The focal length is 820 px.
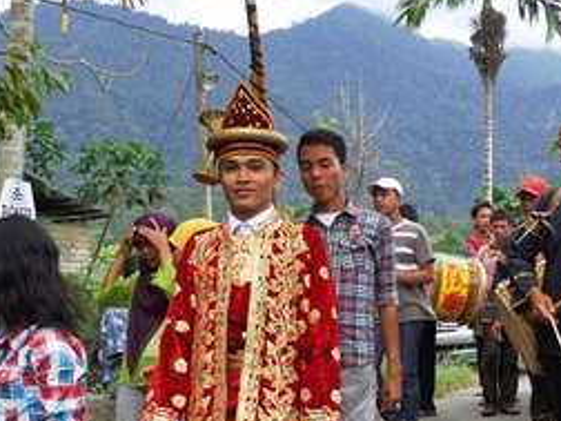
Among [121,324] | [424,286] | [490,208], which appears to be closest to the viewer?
[121,324]

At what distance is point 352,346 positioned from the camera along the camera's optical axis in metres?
3.46

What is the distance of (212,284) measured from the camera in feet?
9.51

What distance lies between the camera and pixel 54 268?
2638 mm

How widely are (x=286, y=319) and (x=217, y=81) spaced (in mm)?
15063

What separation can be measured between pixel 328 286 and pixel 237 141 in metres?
0.59

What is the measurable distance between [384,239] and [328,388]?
112cm

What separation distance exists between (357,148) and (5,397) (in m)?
21.0

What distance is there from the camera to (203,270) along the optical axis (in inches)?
115

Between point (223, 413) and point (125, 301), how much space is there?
6.56 feet

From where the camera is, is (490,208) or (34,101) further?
(490,208)

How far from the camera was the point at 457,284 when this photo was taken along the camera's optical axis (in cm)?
644

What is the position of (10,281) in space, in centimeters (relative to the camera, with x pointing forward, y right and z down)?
(257, -79, 22)

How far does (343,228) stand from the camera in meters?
3.69

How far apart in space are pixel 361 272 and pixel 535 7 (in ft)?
53.5

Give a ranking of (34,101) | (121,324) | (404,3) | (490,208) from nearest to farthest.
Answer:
(34,101), (121,324), (490,208), (404,3)

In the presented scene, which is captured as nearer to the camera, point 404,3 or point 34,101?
point 34,101

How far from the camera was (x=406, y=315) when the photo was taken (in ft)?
20.9

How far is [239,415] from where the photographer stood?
2702 millimetres

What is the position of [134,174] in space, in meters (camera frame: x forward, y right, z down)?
(24.30, -4.01, -0.92)

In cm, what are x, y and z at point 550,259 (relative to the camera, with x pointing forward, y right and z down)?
(376, 129, 22)

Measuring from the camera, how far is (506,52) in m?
20.0
